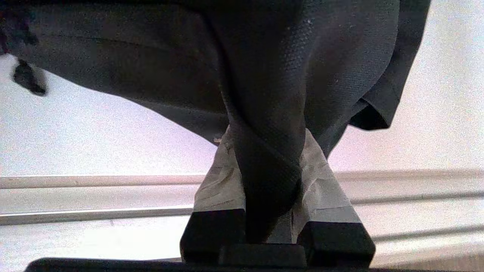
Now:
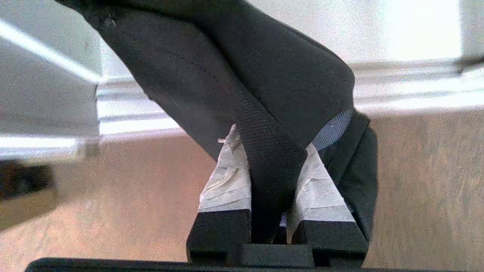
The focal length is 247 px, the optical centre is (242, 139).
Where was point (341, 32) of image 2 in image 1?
[432, 95]
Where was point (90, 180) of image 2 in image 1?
out of view
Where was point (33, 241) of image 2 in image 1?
out of view
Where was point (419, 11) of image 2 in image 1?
out of view
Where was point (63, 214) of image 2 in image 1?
out of view
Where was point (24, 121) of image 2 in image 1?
out of view
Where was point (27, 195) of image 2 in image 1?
out of view
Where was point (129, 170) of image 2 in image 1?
out of view
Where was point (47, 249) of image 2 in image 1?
out of view
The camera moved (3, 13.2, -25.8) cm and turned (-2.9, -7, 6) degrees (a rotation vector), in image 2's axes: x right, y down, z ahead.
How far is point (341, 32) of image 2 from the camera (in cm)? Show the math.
Same point in image 1: (432, 95)
Lens distortion: small
Corrected for the turn = (432, 95) rotated by (2.9, 7, -6) degrees = (481, 52)
Parallax in x = 481 - 341 = 140 px
Pixels from centre = 481 - 242 = 239 px
Depth = (focal length * move right - pixels from centre * move ahead) / parallax = (247 * 3 - 239 * (-25.8)) / 140 = (741 - (-6166.2)) / 140 = 6907.2 / 140 = 49.3 cm
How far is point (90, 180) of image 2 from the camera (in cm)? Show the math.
Same point in image 1: out of view, so can't triangulate
Depth by eye ~ 48.3 cm
